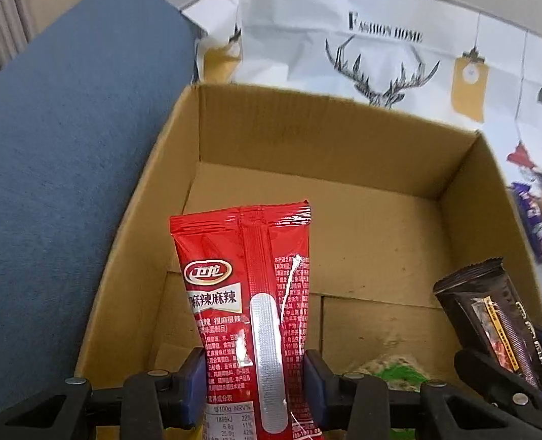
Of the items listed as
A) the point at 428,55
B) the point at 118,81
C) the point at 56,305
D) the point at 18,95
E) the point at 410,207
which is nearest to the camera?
the point at 56,305

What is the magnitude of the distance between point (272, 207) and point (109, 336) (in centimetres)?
12.2

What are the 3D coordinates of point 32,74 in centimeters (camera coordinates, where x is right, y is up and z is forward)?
(-20.2, 13.4, 26.1)

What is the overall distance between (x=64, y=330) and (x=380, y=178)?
0.315 metres

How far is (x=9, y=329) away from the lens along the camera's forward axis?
0.155 metres

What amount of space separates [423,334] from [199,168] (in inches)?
10.49

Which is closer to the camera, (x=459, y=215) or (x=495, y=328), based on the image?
(x=495, y=328)

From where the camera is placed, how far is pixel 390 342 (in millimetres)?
287

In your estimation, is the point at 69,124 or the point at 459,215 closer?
the point at 69,124

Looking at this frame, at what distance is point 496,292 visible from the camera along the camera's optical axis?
0.512 feet

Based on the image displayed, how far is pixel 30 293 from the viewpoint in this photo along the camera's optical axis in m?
0.171

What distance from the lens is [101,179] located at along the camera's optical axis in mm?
240

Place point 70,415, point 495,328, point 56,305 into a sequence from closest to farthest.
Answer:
point 70,415
point 495,328
point 56,305

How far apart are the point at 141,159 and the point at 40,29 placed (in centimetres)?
75.4

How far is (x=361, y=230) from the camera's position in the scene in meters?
0.354

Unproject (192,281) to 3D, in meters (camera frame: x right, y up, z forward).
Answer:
(-0.030, -0.023, 0.139)

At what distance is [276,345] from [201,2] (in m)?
0.438

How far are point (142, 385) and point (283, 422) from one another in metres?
0.067

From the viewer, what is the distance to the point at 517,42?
1.553 ft

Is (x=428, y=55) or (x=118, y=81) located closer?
(x=118, y=81)

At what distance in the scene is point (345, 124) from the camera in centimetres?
33.2

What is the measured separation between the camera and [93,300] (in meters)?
0.205

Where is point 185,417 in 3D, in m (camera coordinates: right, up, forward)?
(-0.022, -0.050, 0.085)
